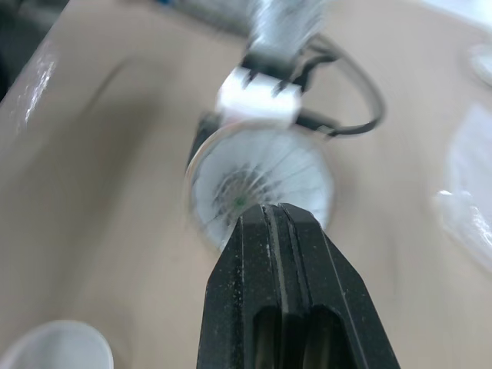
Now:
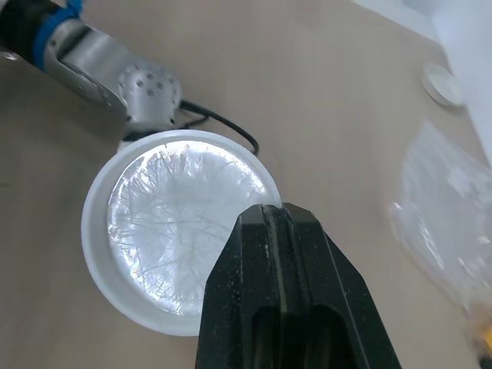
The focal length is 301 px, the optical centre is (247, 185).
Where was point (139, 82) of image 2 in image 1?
moved
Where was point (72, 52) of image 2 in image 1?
moved
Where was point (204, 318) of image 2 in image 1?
on the gripper
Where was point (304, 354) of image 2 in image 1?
on the gripper
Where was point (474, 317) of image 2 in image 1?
out of view
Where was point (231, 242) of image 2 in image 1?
on the gripper
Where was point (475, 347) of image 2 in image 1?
out of view
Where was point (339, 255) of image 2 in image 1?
on the gripper
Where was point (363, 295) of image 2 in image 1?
on the gripper
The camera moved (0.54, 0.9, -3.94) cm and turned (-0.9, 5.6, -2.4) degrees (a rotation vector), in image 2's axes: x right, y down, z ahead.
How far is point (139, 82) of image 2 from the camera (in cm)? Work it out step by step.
Same point in image 1: it moved, so can't triangulate
Depth by eye ≈ 24.8 cm
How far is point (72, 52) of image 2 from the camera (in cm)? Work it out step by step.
Same point in image 1: it moved, so can't triangulate
Depth by eye ≈ 24.7 cm
